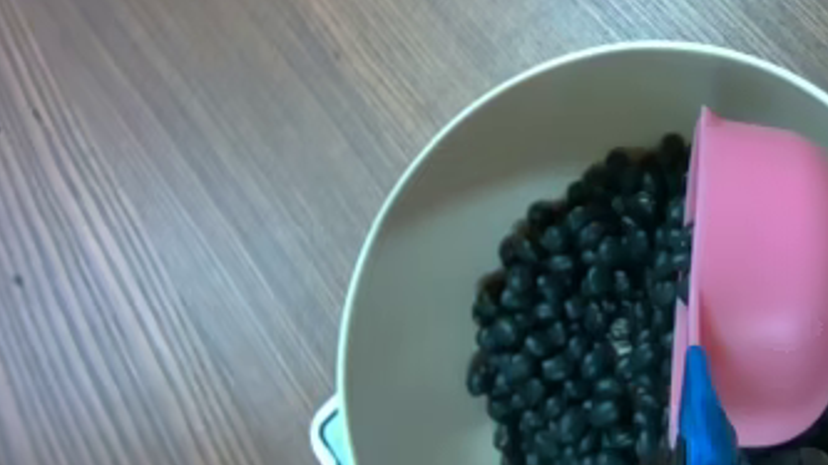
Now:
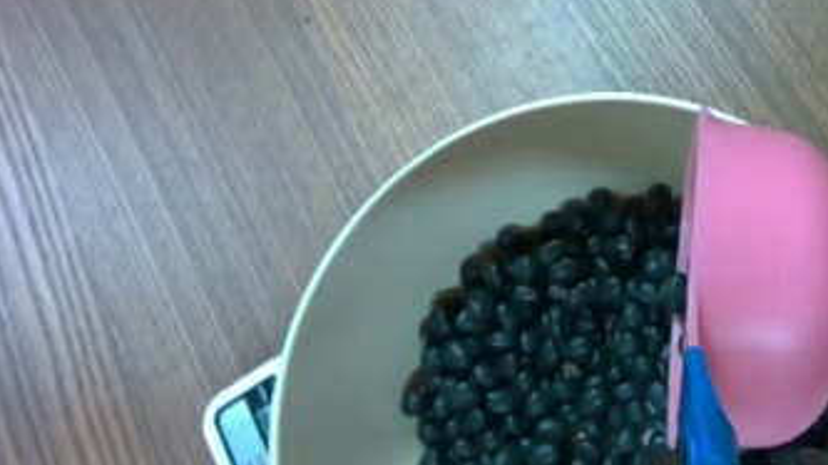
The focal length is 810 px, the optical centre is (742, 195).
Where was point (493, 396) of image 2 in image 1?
[548, 365]
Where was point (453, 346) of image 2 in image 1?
[503, 324]
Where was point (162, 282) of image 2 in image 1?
[256, 320]
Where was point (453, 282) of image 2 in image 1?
[494, 265]
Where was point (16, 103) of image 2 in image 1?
[109, 185]
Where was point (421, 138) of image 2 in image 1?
hidden
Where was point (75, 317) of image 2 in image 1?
[191, 364]
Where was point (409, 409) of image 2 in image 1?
[474, 389]
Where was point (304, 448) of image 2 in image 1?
[375, 434]
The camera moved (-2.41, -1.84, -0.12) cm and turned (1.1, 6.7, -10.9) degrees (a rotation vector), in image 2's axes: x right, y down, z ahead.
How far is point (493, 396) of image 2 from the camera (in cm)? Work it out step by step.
Match in image 1: (548, 365)
Lens distortion: small
With the camera's turn undone = (548, 365) rotated by (-1.1, -6.7, 10.9) degrees = (412, 337)
Disparity in x = 412 − 493 = -81 px
Pixels from centre = 412 − 742 = -330 px
Depth = (focal length × move right − pixels from centre × move ahead) ÷ disparity = (810 × (-2.41) − (-330) × (-0.12)) ÷ (-81) = (-1952.1 − 39.6) ÷ (-81) = -1991.7 ÷ (-81) = 24.6 cm
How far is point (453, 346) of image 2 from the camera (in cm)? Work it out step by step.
Match in image 1: (503, 324)
Lens distortion: small
With the camera's turn undone = (503, 324) rotated by (-1.1, -6.7, 10.9) degrees = (373, 287)
Disparity in x = 373 − 453 = -80 px
Pixels from centre = 373 − 742 = -369 px
Depth = (focal length × move right − pixels from centre × move ahead) ÷ disparity = (810 × (-2.41) − (-369) × (-0.12)) ÷ (-80) = (-1952.1 − 44.28) ÷ (-80) = -1996.38 ÷ (-80) = 25.0 cm
